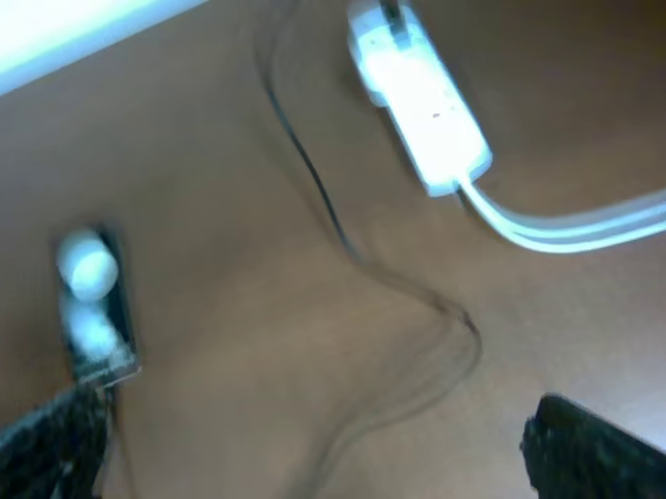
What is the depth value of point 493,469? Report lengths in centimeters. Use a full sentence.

The distance from the camera to point 493,469 is 33.0 cm.

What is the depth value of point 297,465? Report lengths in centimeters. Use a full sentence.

The distance from the camera to point 297,465 is 35.8 cm.

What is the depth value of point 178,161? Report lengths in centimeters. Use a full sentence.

The distance from the camera to point 178,161 is 50.8 cm.

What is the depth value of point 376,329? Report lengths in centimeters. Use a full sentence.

The distance from the camera to point 376,329 is 38.7 cm.

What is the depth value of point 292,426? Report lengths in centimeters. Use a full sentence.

The distance from the camera to point 292,426 is 37.0 cm.

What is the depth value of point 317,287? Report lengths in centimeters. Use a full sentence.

The distance from the camera to point 317,287 is 41.3 cm.

